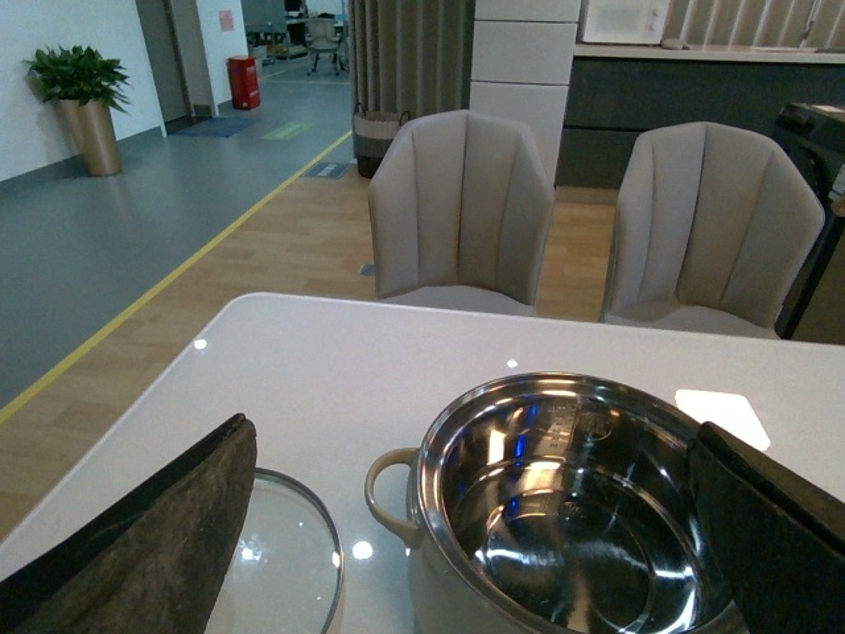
Prompt: Should the TCP slide left or right to align with the pot at (552, 522)?
Response: right

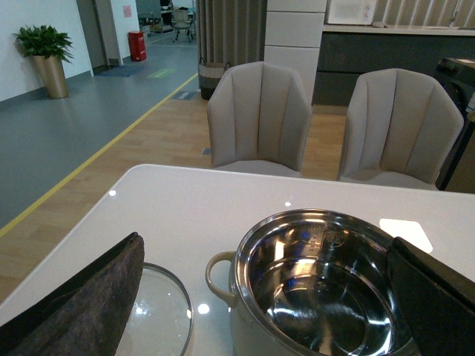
Prompt: Should the TCP slide left or right to align with the pot at (310, 292)?
Response: right

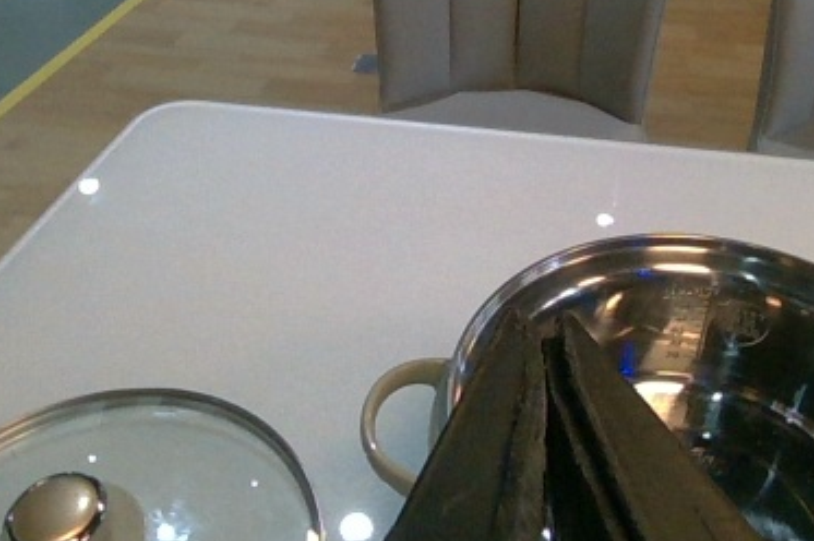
Prompt: Should the TCP slide left or right to align with the lid knob at (53, 522)?
Response: left

